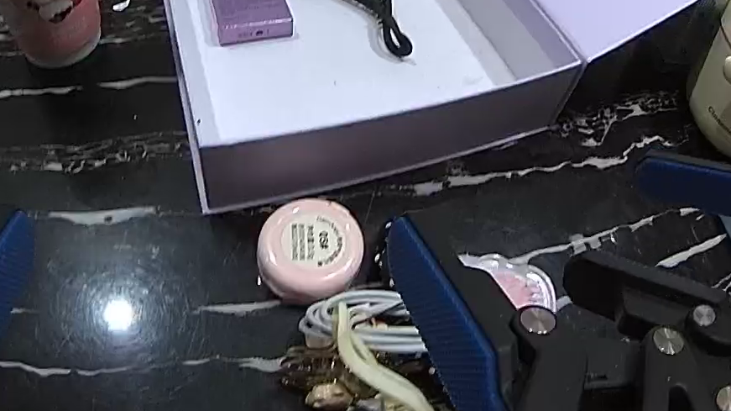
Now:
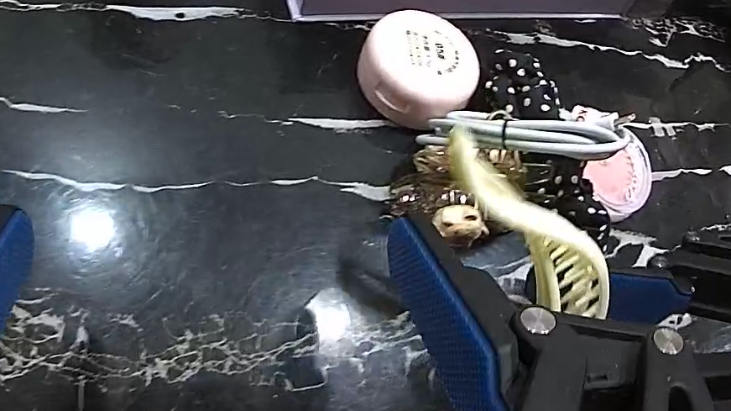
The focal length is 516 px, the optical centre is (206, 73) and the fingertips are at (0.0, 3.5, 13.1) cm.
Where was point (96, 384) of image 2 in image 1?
out of view
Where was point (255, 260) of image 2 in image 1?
out of view
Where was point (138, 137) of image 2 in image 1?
[80, 331]
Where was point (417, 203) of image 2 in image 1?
[304, 373]
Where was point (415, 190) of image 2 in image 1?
[303, 361]
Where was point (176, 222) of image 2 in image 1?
[111, 397]
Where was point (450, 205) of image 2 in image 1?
[322, 382]
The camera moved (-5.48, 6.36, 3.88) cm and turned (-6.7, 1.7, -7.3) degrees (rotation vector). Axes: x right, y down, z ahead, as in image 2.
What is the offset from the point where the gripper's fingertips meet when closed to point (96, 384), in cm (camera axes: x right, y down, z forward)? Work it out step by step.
In image 1: out of view, so can't triangulate
Depth by eye ≈ 13.4 cm
Right of the camera ≈ -3.4 cm
Down from the camera ≈ 9.5 cm
From the fingertips = (right, down, depth) - fingertips = (-3.4, 9.5, 13.4) - (0.0, 3.5, 13.1) = (-3.4, 6.0, 0.3) cm
Between the fingers? no
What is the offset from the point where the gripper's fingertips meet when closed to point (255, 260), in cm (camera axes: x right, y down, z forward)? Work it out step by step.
In image 1: out of view, so can't triangulate
Depth by eye ≈ 16.1 cm
Right of the camera ≈ 1.6 cm
Down from the camera ≈ 6.2 cm
From the fingertips = (right, down, depth) - fingertips = (1.6, 6.2, 16.1) - (0.0, 3.5, 13.1) = (1.6, 2.7, 3.0) cm
Between the fingers? no
